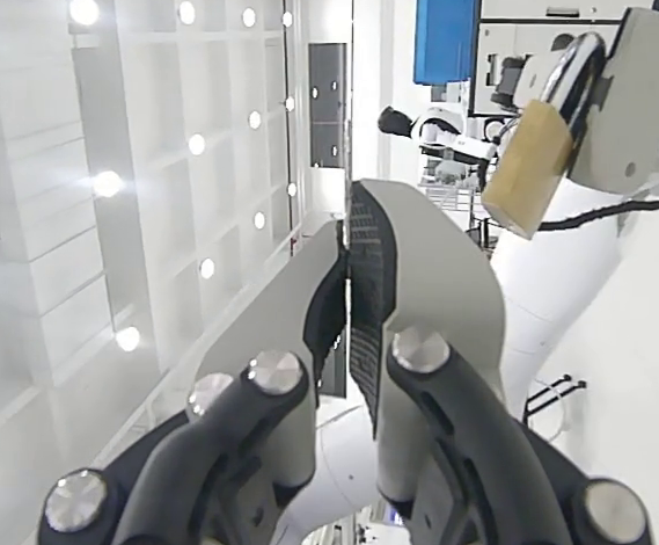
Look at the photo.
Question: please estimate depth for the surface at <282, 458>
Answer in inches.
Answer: 3.8 in.

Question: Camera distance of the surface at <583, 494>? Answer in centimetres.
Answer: 8.0 cm.

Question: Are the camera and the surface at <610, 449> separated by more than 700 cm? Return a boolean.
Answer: False

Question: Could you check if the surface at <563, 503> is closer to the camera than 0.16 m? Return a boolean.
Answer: True

